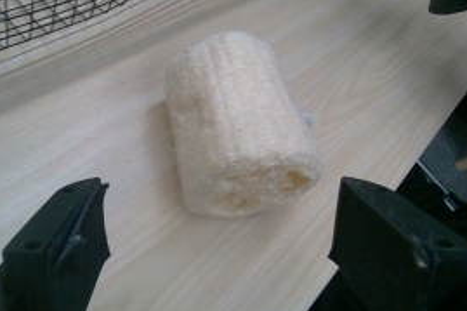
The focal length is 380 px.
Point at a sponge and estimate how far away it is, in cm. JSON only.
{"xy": [249, 158], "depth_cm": 15.2}
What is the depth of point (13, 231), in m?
0.17
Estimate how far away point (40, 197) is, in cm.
17.8
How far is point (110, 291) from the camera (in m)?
0.17
